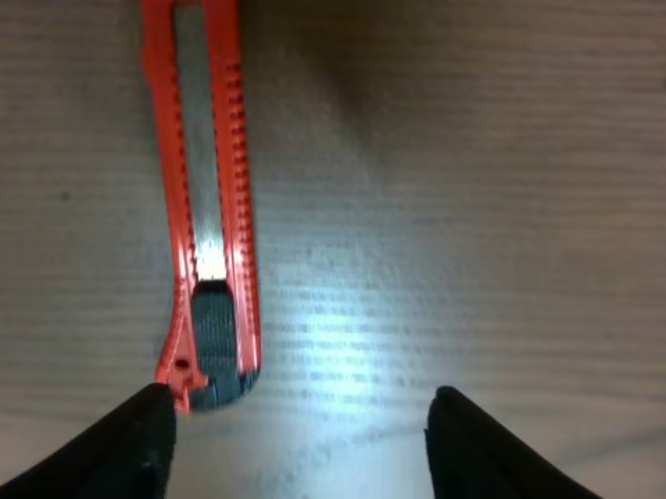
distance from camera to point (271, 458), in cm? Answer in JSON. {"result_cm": 18.3}
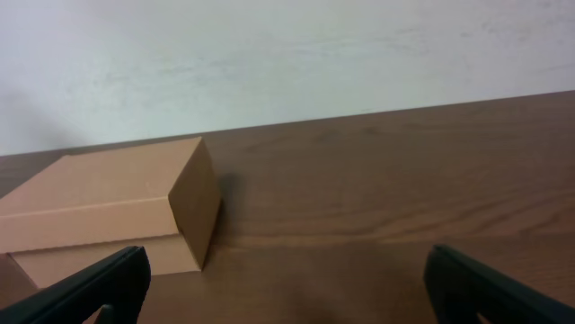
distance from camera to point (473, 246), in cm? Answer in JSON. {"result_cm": 28.8}
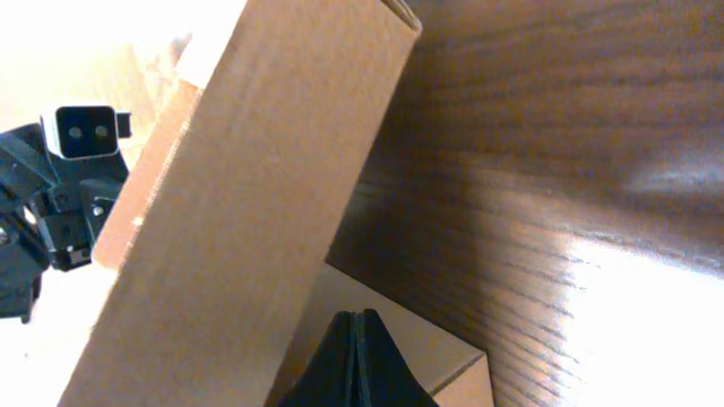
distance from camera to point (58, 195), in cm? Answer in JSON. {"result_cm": 27.3}
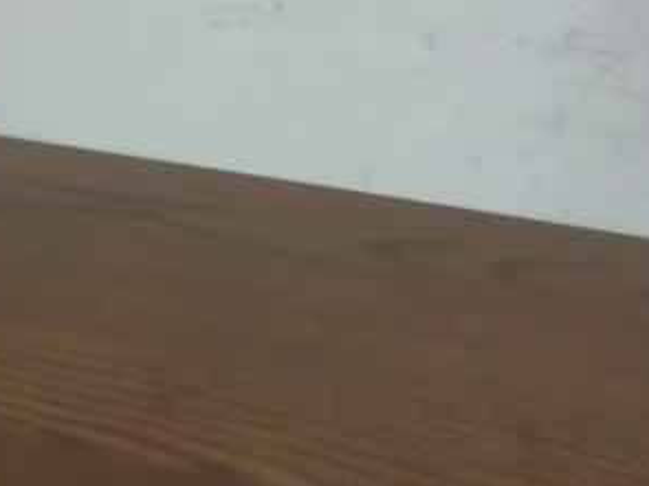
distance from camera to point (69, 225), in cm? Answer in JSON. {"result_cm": 52.3}
